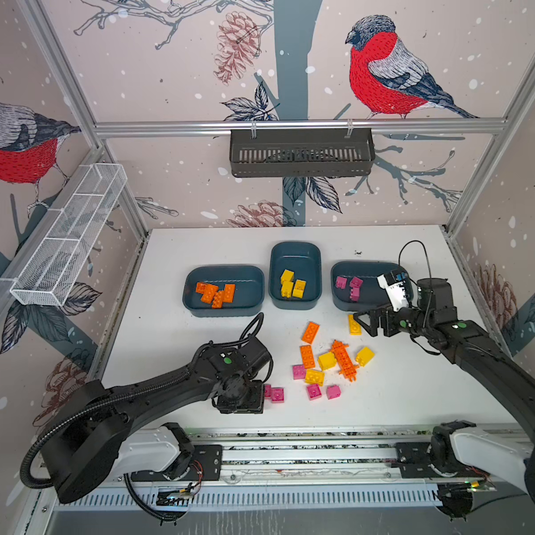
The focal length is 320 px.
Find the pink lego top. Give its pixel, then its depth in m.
(356, 282), 1.064 m
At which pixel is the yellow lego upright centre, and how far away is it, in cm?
(300, 286), 105.8 cm
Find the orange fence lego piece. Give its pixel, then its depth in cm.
(347, 368), 88.1 cm
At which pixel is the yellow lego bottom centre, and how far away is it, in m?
(312, 377), 0.871 m
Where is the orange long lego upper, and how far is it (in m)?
(311, 329), 0.968 m
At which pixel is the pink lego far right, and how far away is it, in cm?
(334, 391), 83.9 cm
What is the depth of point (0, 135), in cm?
67.7
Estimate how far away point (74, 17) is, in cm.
77.1
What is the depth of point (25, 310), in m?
0.730
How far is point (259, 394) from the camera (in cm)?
73.4
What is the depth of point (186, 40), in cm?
82.1
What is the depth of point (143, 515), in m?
0.679
